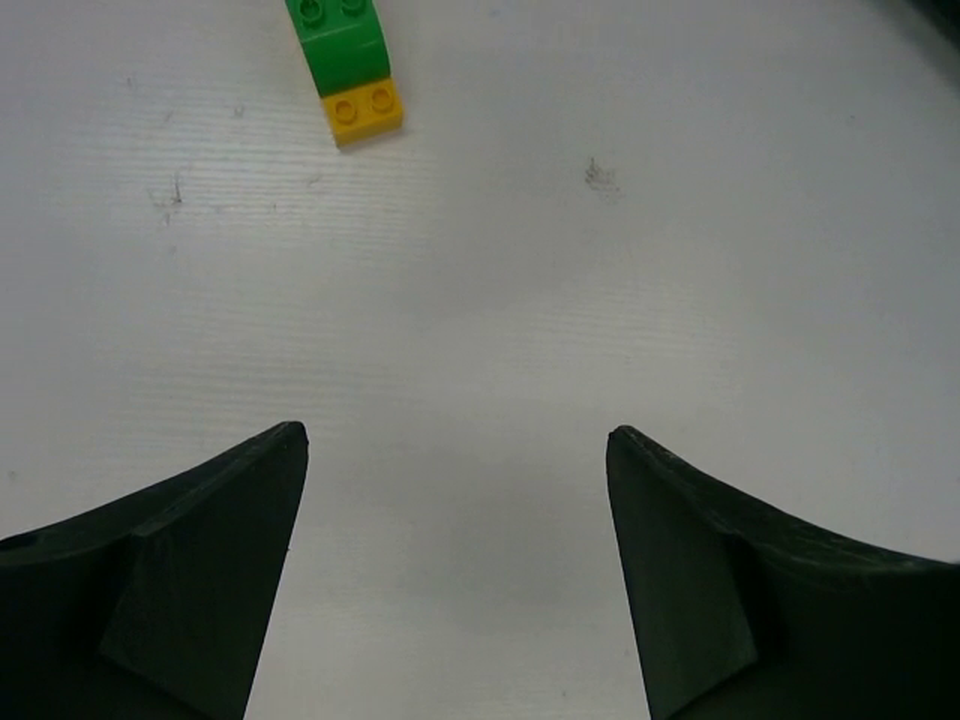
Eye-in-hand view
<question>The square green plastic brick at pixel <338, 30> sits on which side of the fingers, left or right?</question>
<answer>left</answer>
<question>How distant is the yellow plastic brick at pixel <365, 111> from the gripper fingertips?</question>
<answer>0.163 m</answer>
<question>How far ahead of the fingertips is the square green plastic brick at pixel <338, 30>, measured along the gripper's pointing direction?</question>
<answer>0.158 m</answer>
